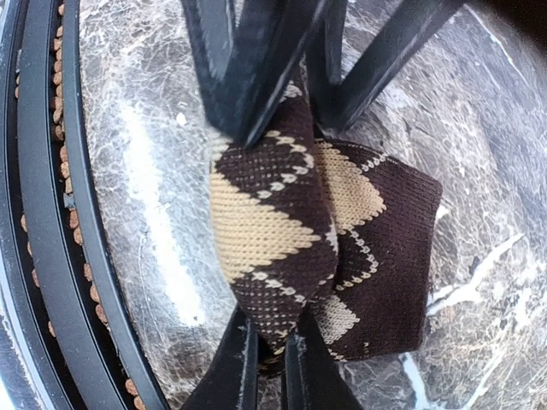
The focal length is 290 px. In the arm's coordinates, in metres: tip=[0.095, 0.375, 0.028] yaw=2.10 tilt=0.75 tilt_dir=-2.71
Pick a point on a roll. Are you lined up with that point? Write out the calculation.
Roll: at (273, 213)
Going straight down, the gripper lands at: (268, 310)
Error right in the image ≈ -0.001 m
Error up in the image ≈ 0.026 m
Image right, in the arm's axes = (cos(yaw), sin(yaw)) = (cos(2.10), sin(2.10)) = (-0.505, 0.863)
Image up, in the arm's axes = (-sin(yaw), cos(yaw)) = (-0.863, -0.505)
Move = error right × image right + error up × image up = -0.001 × (-0.505, 0.863) + 0.026 × (-0.863, -0.505) = (-0.022, -0.014) m
Target = tip + move = (0.095, 0.375) + (-0.022, -0.014) = (0.073, 0.361) m
Length of the move = √((-0.022)² + (-0.014)²) = 0.026 m
Lined up (within 0.02 m)? 0.026 ≥ 0.02, so no
